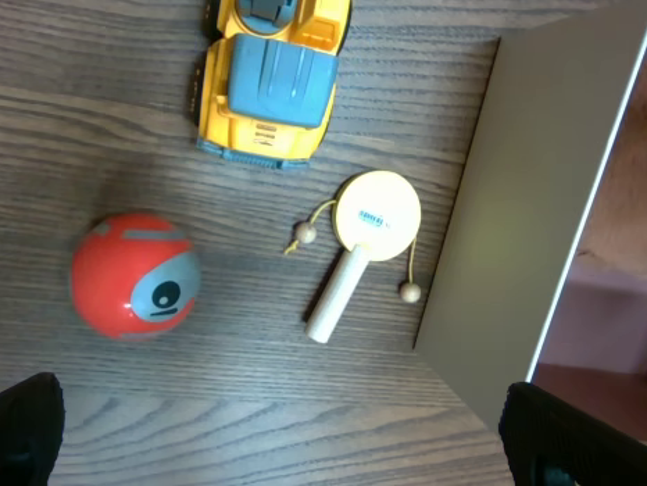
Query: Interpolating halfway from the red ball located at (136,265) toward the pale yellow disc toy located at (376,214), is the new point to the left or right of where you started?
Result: right
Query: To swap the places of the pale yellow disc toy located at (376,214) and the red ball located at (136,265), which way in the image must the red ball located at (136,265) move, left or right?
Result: right
